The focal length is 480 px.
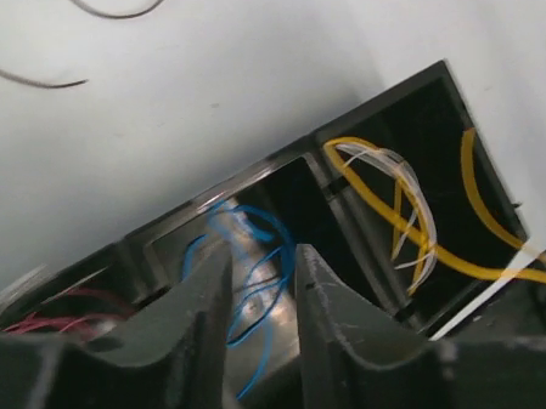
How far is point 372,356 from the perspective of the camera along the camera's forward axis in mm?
66

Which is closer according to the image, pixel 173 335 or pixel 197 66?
pixel 173 335

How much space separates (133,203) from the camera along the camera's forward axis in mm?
306

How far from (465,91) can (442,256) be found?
15.5cm

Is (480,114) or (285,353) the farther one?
(480,114)

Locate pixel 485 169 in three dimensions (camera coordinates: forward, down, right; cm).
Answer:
(32.9, -2.4, 14.7)

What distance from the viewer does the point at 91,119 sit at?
300 millimetres

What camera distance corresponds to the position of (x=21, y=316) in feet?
0.674

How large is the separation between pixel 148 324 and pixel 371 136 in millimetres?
322

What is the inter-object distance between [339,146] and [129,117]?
0.139 meters

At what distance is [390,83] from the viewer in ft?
1.308

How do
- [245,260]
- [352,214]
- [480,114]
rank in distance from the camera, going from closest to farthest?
1. [352,214]
2. [245,260]
3. [480,114]

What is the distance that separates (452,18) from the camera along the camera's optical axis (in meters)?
0.435

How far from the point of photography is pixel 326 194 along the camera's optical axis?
27.4 centimetres

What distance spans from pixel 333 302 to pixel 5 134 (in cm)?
25.9

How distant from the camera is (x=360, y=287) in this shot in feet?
0.972

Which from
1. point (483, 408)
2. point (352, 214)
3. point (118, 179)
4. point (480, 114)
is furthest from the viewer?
point (480, 114)

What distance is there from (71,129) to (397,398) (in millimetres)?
293

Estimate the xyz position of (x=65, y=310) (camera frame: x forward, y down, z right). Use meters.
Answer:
(0.275, 0.062, -0.121)

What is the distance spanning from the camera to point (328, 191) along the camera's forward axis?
274mm

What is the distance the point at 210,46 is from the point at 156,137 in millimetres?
79

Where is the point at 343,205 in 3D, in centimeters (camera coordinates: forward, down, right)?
(27.7, 0.1, 4.1)
